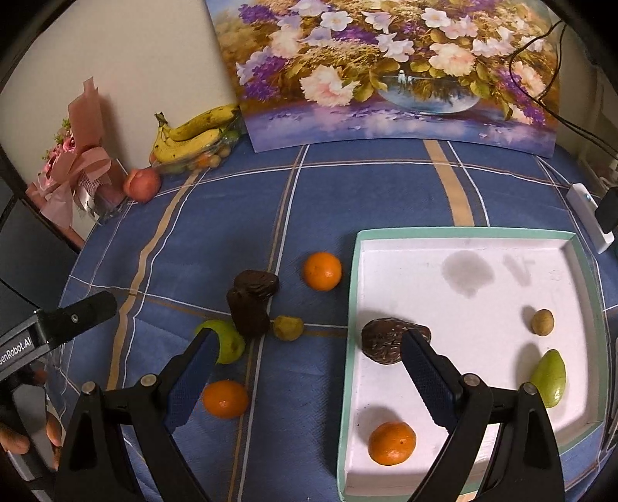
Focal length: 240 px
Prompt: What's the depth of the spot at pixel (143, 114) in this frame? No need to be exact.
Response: About 39 centimetres.

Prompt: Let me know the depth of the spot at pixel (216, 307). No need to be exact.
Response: About 24 centimetres.

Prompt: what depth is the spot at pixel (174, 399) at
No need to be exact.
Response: About 6 centimetres.

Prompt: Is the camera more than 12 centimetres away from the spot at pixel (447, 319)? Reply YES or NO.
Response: YES.

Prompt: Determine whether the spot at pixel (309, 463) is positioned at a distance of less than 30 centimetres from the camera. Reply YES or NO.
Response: YES.

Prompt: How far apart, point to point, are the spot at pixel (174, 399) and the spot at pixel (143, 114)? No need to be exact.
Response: About 64 centimetres.

